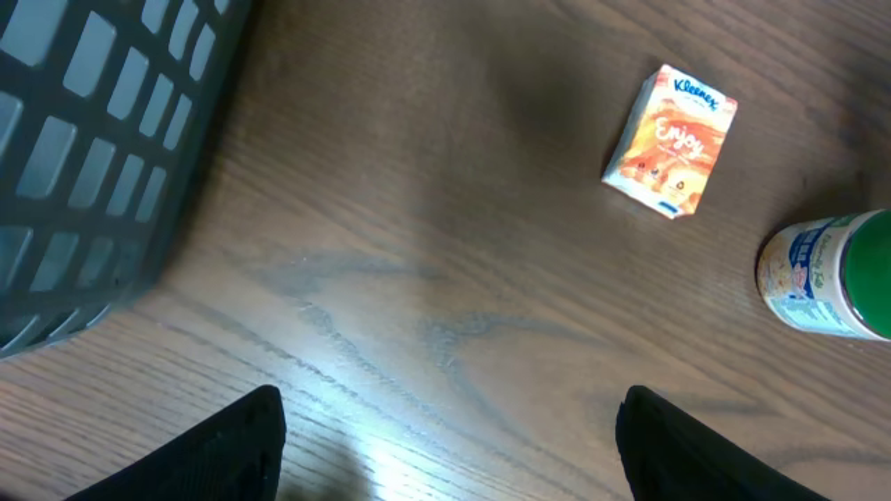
(1) The orange Kleenex tissue pack is the target. How far do I shift sideways and vertically to align?
Options: 0.119 meters right, then 0.008 meters up | 0.119 meters left, then 0.008 meters up
Solution: 0.119 meters right, then 0.008 meters up
(2) If I wanted my jaws lined up with the green-lidded jar, how far would I slide sideways?
Options: 0.193 meters left | 0.193 meters right
Solution: 0.193 meters right
(3) Distance the end effector must still advance to draw level with the green-lidded jar?
Options: 0.273 meters | 0.561 meters | 0.133 meters
Solution: 0.133 meters
(4) Forward distance along the gripper's axis, fingertips to the orange Kleenex tissue pack?
Options: 0.176 meters | 0.085 meters
Solution: 0.176 meters
